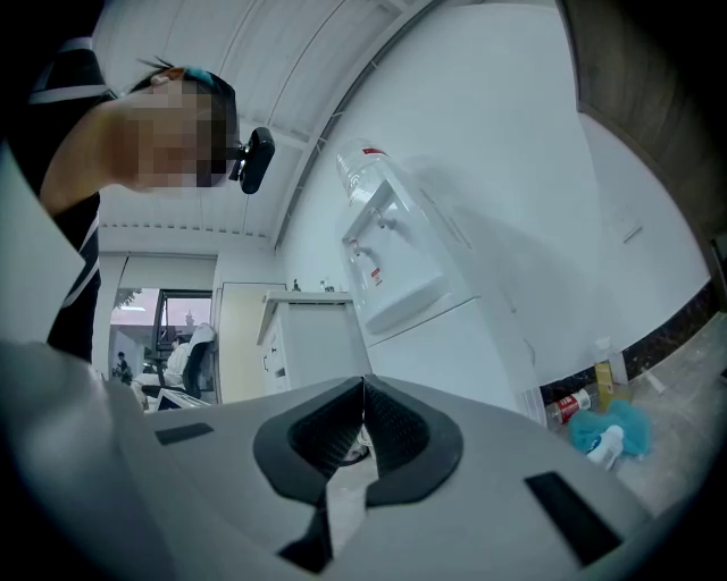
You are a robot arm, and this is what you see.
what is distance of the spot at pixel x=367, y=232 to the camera around 19.4 inches
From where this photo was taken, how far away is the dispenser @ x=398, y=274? around 15.6 inches
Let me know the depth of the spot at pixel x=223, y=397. around 53.0 inches
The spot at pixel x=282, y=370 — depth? around 29.6 inches
